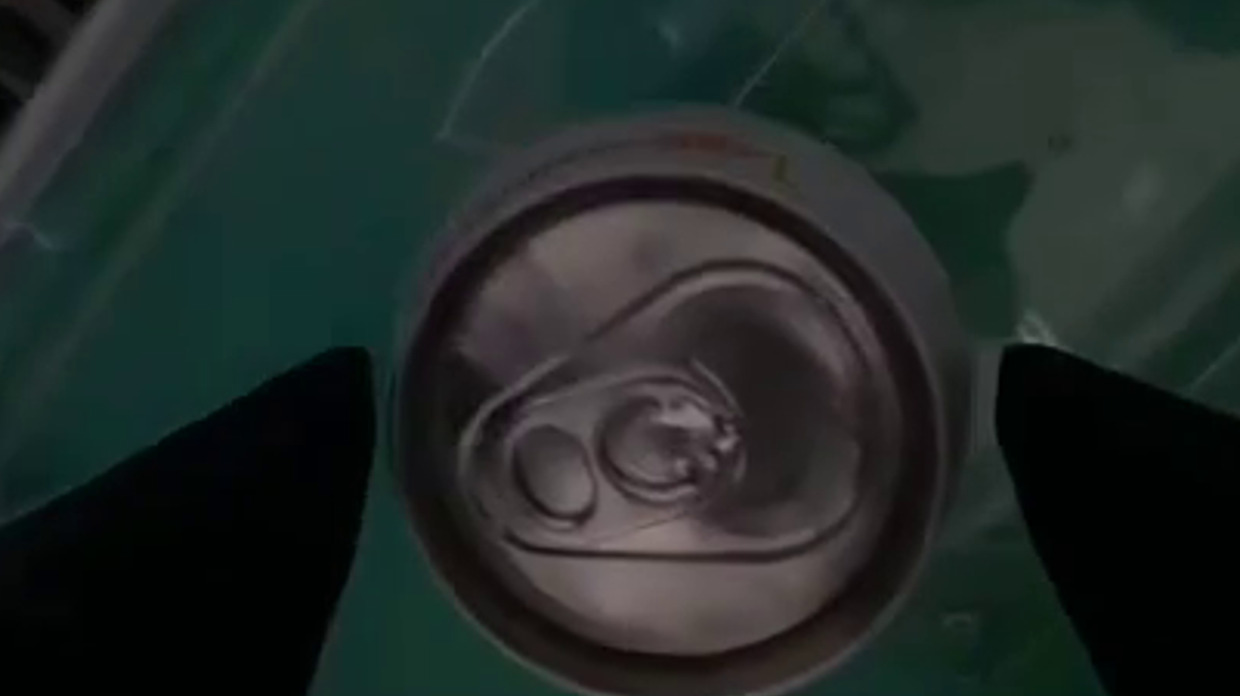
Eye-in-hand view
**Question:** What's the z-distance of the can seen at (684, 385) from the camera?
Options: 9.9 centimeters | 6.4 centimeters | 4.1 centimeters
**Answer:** 9.9 centimeters

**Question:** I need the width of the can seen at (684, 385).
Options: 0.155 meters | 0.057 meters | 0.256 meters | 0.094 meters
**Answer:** 0.057 meters

